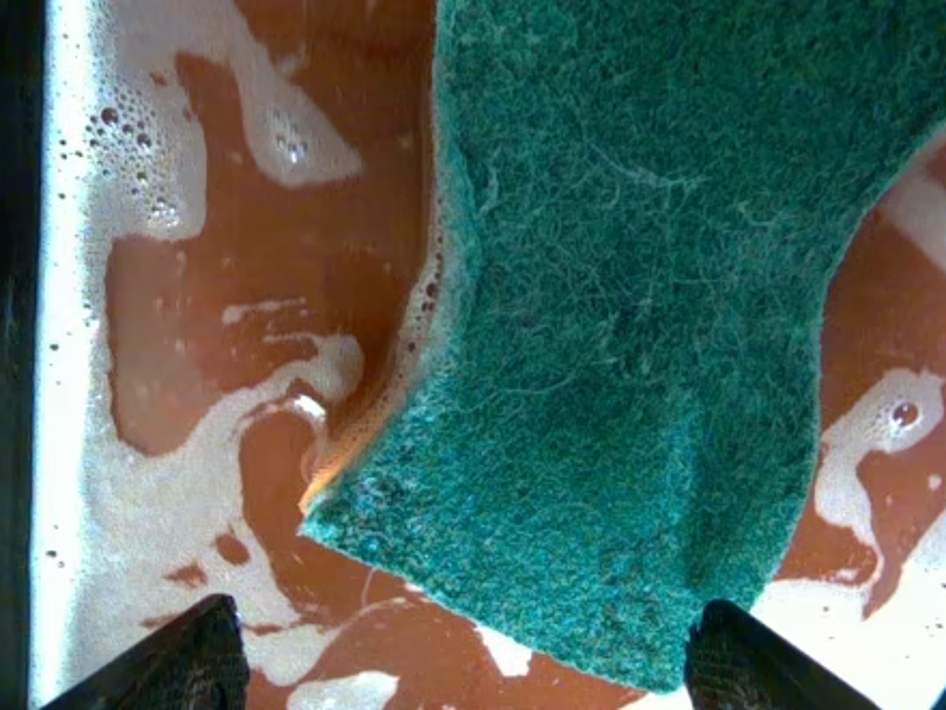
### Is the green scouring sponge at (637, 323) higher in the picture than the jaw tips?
Yes

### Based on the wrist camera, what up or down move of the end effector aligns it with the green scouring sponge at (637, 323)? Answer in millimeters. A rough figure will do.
Up by 40 millimeters

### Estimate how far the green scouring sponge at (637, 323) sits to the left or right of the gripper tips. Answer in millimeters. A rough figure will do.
Right by 23 millimeters

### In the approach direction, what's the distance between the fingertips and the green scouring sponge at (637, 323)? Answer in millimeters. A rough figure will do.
15 millimeters

